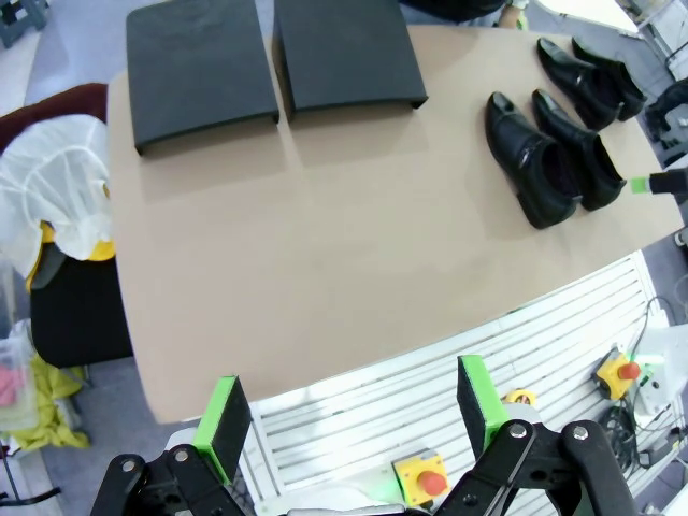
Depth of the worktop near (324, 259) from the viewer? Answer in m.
~0.543 meters
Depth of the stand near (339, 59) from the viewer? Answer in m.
~0.545 meters
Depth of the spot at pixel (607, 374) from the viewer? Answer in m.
~0.675 meters
